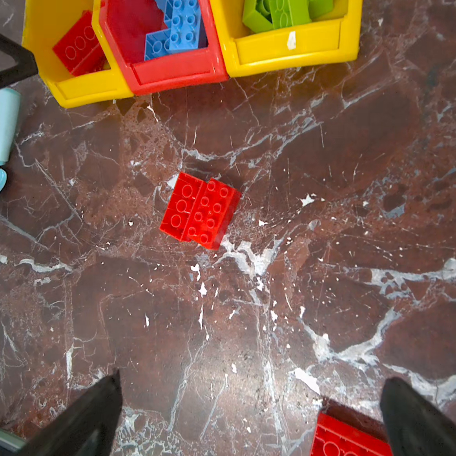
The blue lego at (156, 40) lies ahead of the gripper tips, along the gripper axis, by twelve inches.
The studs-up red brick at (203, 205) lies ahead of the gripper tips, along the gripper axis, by eight inches.
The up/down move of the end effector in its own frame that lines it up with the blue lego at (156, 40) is six inches up.
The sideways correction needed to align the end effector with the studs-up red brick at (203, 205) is two inches left.
